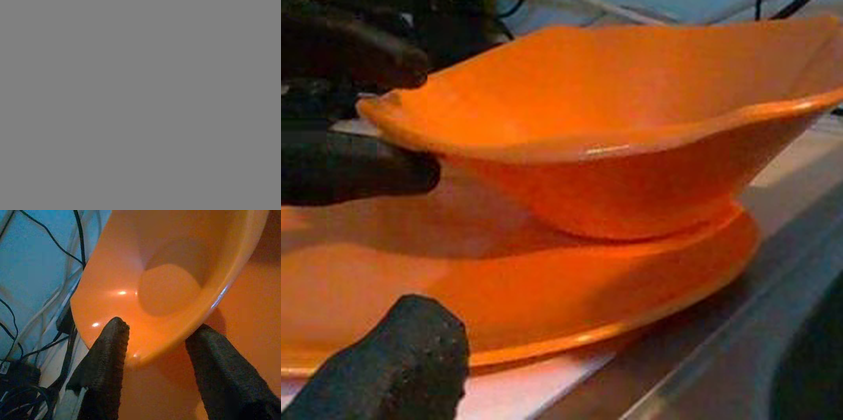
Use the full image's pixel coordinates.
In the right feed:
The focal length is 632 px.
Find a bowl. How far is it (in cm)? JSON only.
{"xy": [615, 114], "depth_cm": 33.8}
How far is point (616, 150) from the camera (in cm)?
18.7
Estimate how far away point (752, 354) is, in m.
0.21
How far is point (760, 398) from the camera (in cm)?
18.7
